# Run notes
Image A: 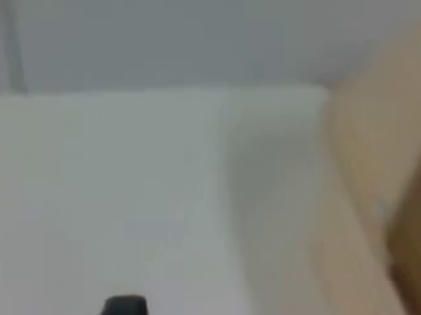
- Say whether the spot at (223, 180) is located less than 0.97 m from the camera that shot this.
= Yes.
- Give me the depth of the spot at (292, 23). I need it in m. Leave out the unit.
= 0.663
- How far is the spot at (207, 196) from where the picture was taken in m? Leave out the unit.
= 0.631
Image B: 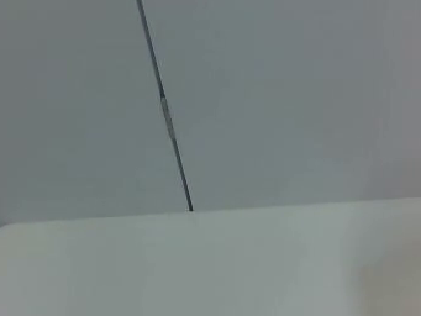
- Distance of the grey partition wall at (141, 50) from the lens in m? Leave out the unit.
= 0.584
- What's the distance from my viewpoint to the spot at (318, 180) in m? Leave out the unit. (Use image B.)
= 0.694
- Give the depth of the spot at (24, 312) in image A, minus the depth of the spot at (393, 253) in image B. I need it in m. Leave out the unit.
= -0.121
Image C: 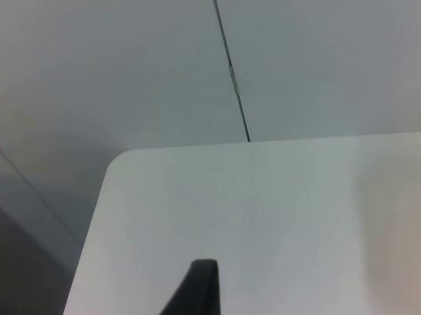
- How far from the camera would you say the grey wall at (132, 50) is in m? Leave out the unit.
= 0.606
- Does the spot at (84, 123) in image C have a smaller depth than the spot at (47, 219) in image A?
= No.
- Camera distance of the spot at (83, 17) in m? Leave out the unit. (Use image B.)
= 0.563
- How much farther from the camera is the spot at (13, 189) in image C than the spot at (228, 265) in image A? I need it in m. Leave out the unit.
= 0.298
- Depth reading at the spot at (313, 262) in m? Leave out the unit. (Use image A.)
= 0.593
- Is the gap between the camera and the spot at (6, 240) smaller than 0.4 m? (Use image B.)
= No.
